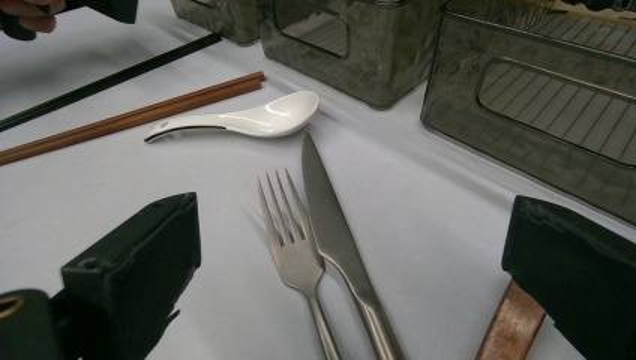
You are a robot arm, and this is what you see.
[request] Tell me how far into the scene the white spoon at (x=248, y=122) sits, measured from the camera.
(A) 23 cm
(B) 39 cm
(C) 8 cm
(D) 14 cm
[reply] A
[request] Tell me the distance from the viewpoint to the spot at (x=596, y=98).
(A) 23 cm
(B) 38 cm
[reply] A
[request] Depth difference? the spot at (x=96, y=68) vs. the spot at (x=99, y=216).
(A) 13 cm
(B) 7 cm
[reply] A
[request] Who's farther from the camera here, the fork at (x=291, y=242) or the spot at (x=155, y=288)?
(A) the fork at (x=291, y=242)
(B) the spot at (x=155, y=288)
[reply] A
